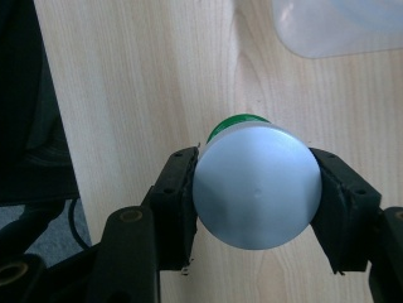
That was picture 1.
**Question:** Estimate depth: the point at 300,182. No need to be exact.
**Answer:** 8 centimeters.

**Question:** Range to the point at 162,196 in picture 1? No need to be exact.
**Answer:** 7 centimeters.

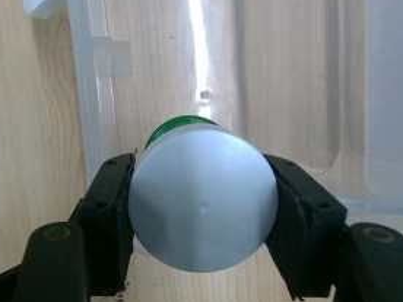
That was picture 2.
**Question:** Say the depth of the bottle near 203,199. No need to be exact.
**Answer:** 8 centimeters.

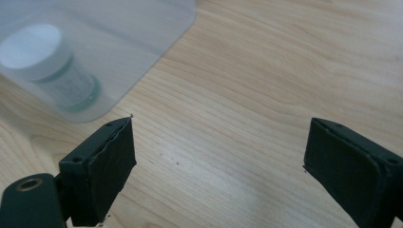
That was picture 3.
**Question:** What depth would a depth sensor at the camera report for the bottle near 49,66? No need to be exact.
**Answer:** 13 centimeters.

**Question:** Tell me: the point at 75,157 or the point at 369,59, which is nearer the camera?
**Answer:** The point at 75,157.

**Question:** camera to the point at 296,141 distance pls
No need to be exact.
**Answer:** 15 centimeters.

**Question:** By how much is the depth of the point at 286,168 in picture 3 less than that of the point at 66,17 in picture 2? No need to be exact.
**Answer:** 8 centimeters.

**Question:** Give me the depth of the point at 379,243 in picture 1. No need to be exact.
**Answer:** 7 centimeters.

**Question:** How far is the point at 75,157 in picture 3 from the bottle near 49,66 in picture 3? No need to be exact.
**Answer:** 10 centimeters.

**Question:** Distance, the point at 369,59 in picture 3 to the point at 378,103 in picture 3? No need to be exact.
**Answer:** 5 centimeters.

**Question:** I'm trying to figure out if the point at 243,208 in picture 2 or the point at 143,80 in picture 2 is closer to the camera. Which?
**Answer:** The point at 243,208 in picture 2.

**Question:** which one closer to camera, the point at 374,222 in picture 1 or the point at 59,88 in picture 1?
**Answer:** The point at 374,222 in picture 1.

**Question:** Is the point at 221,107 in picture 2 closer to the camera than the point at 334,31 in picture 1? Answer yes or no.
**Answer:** No.

